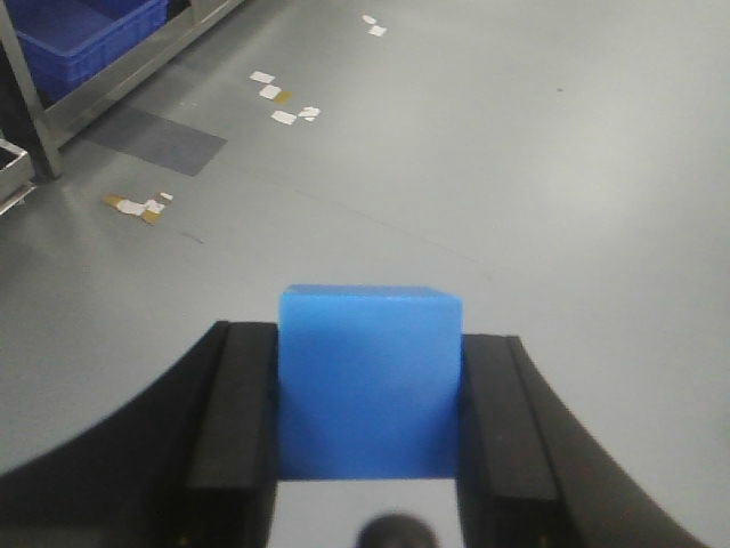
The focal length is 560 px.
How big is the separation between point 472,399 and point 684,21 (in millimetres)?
2707

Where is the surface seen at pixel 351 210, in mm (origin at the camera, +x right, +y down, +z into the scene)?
(0, -98, 1432)

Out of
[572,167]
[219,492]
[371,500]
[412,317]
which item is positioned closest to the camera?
[219,492]

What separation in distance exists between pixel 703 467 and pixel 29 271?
4.692ft

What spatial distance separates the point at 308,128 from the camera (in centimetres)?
161.1

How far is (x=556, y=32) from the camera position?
6.884ft

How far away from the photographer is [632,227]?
59.13 inches

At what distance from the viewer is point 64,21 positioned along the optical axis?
5.166 feet

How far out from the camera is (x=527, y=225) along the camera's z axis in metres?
1.466

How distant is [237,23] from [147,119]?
56.4 cm

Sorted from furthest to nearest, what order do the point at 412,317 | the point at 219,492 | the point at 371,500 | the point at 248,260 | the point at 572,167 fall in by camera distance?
the point at 572,167, the point at 248,260, the point at 371,500, the point at 412,317, the point at 219,492

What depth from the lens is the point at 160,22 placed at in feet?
5.182

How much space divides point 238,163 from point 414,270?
1.792 ft

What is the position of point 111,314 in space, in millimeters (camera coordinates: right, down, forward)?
(-493, 134, 1159)

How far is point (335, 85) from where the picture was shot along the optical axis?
175.4 centimetres

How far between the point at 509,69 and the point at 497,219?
708 millimetres

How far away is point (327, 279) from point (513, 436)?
3.944ft

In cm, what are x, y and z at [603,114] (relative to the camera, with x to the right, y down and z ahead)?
(80.2, -42.8, 180.5)

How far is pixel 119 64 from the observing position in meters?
1.480

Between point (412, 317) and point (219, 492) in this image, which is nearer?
point (219, 492)

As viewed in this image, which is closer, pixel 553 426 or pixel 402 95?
pixel 553 426

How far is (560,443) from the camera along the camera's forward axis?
0.296 ft

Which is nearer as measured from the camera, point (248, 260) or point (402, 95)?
point (248, 260)
